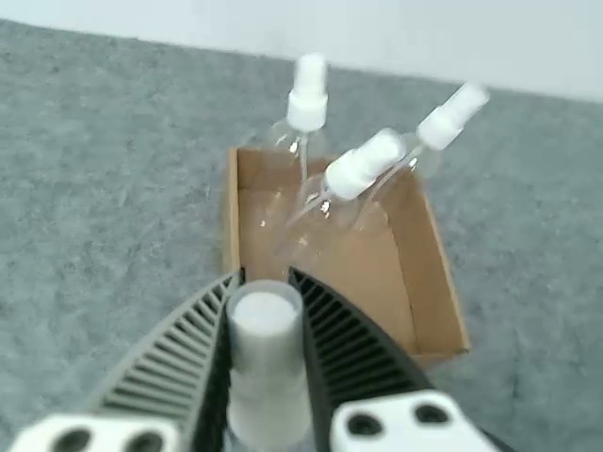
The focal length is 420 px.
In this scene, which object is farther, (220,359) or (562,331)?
(562,331)

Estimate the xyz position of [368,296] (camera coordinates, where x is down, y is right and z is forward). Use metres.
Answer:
(0.053, 0.053, 0.330)

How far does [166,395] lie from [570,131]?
0.62 metres

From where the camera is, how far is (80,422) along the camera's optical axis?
0.235 ft

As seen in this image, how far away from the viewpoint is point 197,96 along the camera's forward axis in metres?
0.40

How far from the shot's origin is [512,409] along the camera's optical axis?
12.34 inches

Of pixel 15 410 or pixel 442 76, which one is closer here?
pixel 15 410

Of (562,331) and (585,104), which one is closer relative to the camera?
(562,331)

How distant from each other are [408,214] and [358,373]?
0.915 feet

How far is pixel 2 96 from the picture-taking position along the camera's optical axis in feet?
1.11

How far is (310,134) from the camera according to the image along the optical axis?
0.876 feet

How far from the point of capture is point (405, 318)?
32.8 centimetres

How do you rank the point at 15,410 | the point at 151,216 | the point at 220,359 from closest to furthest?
1. the point at 220,359
2. the point at 15,410
3. the point at 151,216

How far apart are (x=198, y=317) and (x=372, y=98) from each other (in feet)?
1.36

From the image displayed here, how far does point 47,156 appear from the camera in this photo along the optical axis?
0.32 m

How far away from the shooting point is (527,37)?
19.25 inches

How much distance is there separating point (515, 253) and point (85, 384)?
1.206 feet

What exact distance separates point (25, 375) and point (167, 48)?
318 millimetres

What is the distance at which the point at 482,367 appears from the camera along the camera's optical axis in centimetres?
32.5

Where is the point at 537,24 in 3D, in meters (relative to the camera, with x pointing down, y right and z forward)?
(-0.228, 0.265, 0.476)

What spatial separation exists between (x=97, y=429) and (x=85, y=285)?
0.758 feet

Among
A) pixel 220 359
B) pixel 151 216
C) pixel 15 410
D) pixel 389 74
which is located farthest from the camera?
pixel 389 74

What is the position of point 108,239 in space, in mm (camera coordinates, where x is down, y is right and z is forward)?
(8, -134, 297)
